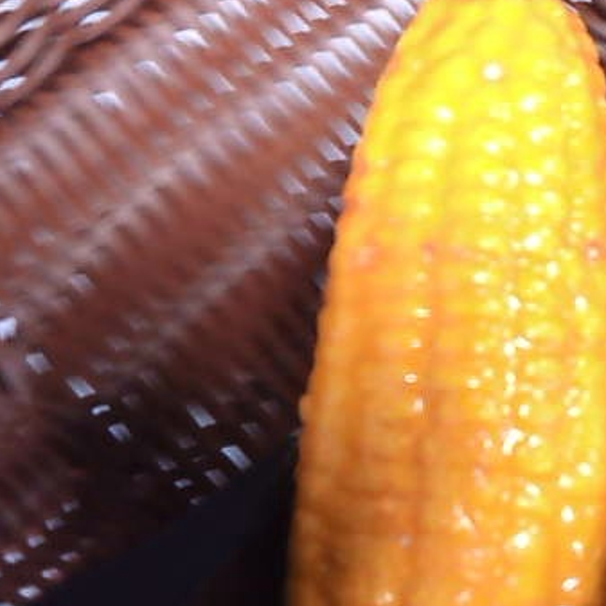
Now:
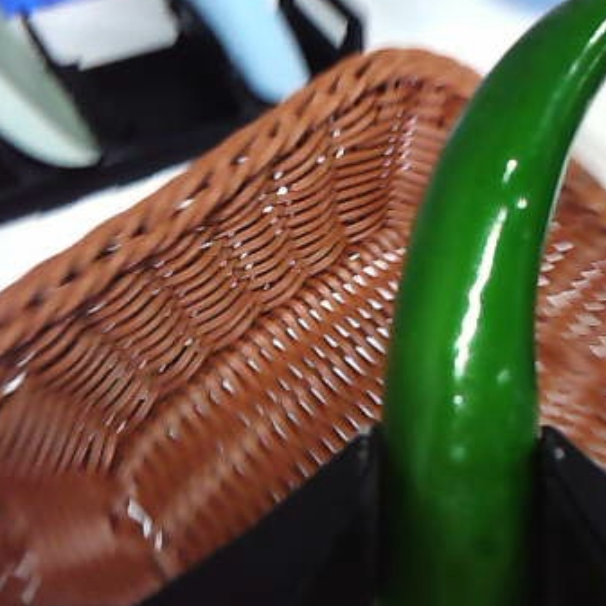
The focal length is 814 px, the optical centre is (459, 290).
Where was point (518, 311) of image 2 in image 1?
moved
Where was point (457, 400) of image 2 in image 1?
moved
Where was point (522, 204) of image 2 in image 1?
moved
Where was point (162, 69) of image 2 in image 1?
out of view
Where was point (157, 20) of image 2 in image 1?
out of view
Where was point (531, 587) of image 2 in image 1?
on the gripper
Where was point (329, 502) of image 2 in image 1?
on the gripper
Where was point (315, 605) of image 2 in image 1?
on the gripper
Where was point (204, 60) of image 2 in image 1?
out of view
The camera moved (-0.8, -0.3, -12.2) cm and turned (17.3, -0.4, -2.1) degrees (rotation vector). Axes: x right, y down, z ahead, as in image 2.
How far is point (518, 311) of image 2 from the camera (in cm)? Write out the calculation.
In image 1: it moved, so can't triangulate
Depth by eye ≈ 11.9 cm
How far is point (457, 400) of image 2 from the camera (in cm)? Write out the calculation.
In image 1: it moved, so can't triangulate
Depth by eye ≈ 11.3 cm
